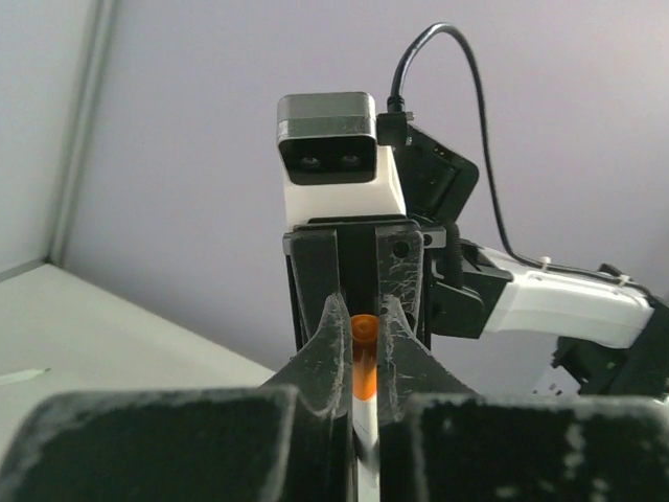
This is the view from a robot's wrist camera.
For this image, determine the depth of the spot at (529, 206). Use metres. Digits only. 0.703
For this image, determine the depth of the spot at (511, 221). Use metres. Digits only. 0.716
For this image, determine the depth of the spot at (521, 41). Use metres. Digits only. 0.635
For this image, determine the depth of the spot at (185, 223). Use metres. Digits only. 0.838
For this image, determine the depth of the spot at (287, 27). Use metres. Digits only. 0.701
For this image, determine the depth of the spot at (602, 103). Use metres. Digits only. 0.636
